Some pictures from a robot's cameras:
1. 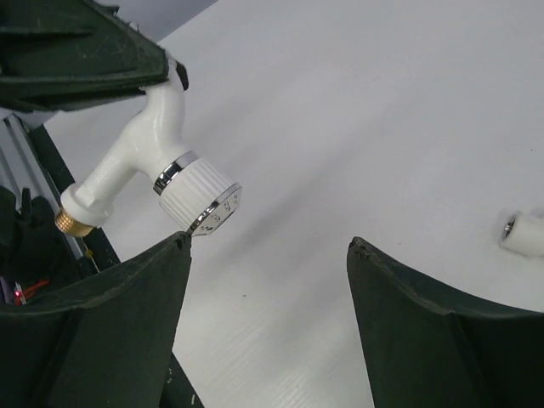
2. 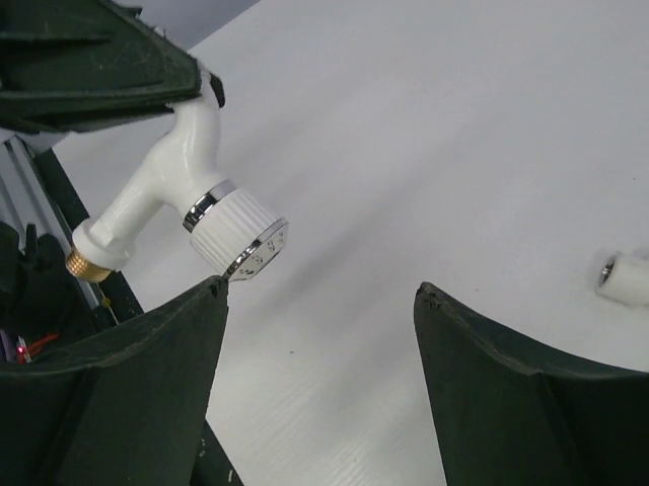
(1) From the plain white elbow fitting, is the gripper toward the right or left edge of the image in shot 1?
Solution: left
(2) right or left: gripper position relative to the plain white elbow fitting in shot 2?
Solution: left
